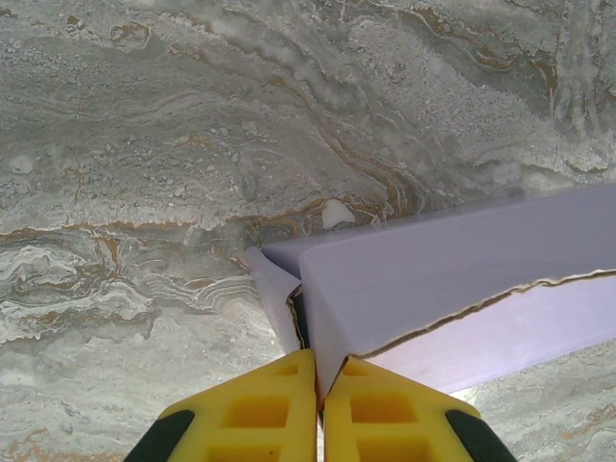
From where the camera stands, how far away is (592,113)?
0.292 metres

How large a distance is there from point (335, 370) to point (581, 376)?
0.303m

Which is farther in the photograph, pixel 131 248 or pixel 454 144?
pixel 454 144

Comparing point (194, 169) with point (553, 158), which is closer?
point (194, 169)

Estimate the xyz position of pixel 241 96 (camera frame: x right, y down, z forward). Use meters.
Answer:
(-0.044, -0.082, 0.230)

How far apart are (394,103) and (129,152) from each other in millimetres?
170

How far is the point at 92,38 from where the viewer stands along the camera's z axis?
0.211 meters

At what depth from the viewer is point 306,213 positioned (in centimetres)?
23.9

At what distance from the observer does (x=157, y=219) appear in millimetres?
219

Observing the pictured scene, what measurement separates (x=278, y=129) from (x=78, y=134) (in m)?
0.113

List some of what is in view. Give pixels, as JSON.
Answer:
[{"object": "paper box", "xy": [452, 265]}]

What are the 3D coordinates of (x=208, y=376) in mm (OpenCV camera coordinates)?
(-62, 87, 224)

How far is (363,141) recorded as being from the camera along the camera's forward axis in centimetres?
24.8

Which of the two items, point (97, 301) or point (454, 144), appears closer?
point (97, 301)

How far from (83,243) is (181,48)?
0.414ft

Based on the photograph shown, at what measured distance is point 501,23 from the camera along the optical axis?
0.274 metres

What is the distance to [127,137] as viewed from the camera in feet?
0.707

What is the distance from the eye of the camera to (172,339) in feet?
0.722
